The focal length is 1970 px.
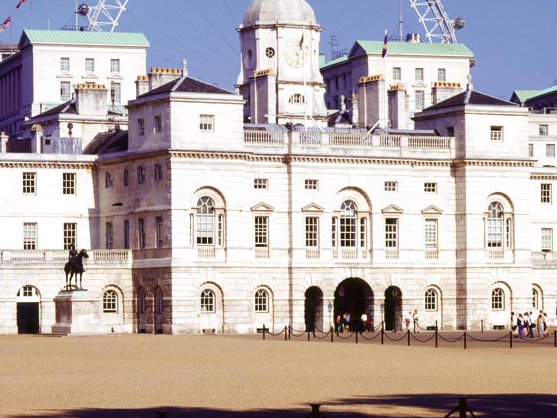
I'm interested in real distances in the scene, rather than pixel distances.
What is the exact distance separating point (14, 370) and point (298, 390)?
1332cm

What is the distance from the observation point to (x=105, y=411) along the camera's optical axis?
4305 centimetres

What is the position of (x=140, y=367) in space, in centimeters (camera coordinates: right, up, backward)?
(-439, -504, -6295)

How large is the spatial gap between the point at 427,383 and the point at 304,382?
11.1 feet

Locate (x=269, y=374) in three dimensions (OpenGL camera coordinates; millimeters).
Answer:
(-264, -4849, -57979)

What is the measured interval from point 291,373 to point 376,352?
17.1m

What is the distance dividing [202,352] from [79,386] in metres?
23.0

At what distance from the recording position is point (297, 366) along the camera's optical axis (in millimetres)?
63083

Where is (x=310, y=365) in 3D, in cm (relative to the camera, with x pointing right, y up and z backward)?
(103, -505, -6386)

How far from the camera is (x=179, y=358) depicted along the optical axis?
69462mm

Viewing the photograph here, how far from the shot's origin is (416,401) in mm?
46719

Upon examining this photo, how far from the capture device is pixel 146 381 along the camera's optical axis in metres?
54.9

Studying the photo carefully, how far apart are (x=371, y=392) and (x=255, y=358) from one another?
63.6 ft

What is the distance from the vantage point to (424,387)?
52261mm

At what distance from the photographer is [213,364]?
64945 mm

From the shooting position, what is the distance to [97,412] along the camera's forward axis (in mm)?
42707

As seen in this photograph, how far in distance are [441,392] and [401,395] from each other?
169cm

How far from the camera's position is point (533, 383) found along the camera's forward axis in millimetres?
53939
